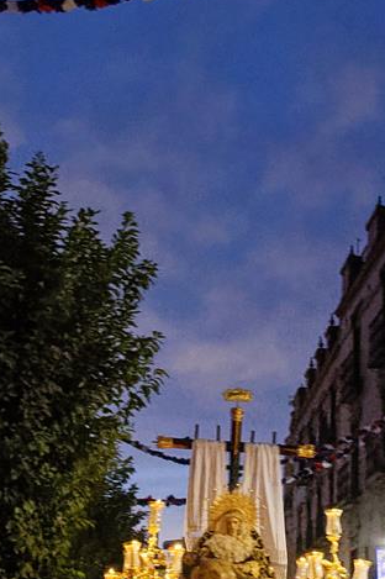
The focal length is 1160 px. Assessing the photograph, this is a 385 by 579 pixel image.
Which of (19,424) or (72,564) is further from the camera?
(72,564)

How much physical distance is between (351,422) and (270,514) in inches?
969

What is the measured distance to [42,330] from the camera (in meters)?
12.8

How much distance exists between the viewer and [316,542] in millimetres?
45154

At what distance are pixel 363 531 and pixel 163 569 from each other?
21.9 metres

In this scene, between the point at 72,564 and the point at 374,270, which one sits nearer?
the point at 72,564

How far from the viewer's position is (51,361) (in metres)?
13.0

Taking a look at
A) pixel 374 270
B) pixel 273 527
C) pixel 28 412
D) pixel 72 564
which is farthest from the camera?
pixel 374 270

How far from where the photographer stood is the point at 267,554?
47.8ft

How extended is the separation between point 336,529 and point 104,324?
3.73 m

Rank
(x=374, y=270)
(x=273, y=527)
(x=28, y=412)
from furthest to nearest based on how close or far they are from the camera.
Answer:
(x=374, y=270) > (x=273, y=527) > (x=28, y=412)

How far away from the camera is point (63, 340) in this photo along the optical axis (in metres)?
13.3

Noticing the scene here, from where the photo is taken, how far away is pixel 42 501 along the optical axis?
13399 millimetres

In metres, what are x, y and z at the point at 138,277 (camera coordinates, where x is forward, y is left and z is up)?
(14.70, 0.67, 0.15)

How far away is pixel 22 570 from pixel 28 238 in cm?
388

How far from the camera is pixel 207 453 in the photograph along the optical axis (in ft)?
50.6

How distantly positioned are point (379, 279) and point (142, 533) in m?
10.6

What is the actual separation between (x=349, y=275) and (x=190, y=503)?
26.7m

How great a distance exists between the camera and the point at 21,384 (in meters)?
12.7

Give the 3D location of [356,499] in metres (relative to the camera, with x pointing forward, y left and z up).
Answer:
(36.49, -5.19, -6.66)

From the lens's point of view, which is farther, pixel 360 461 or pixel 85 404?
pixel 360 461

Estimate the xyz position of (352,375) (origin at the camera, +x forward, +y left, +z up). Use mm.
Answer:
(38467, -5319, -2874)

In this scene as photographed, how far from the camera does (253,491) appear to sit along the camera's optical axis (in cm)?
1523
